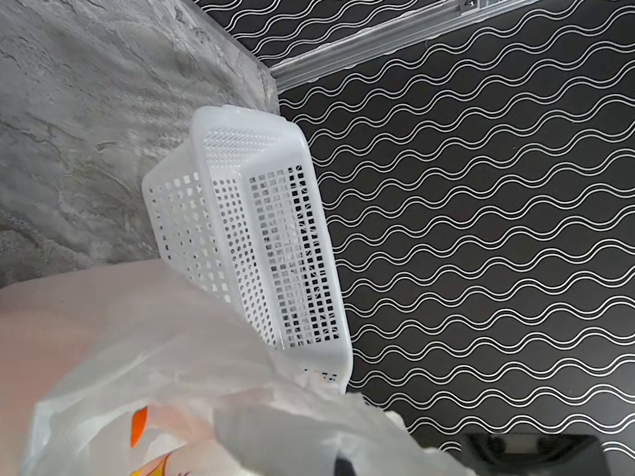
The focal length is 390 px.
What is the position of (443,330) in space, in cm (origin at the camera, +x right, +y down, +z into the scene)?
(22.2, 15.2, 67.1)

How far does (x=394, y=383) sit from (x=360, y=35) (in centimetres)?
59.8

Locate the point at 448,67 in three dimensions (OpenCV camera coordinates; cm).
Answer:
(23.5, -28.2, 70.5)

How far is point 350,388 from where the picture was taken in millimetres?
732

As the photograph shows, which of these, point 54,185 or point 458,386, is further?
point 458,386

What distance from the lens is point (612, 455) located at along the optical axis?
562mm

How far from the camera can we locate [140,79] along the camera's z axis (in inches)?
16.85

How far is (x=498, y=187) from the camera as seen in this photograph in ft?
2.150

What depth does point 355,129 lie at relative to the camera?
2.514ft

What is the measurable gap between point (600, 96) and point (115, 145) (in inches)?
26.90

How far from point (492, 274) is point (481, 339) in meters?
0.104

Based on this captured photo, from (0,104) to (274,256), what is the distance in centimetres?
35.3

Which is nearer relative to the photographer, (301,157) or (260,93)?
(301,157)

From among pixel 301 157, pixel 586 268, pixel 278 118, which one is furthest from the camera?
pixel 586 268

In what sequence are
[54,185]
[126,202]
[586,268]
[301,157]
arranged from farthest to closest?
[586,268] → [301,157] → [126,202] → [54,185]

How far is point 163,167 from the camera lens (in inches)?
14.61

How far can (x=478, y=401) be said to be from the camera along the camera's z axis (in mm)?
641

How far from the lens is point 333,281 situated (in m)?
0.573

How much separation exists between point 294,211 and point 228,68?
0.226 m

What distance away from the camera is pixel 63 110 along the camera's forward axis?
1.105ft

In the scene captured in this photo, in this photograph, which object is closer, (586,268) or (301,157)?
(301,157)

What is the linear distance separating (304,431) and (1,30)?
36.1cm

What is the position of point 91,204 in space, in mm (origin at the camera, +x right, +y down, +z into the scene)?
(-192, -26, 344)
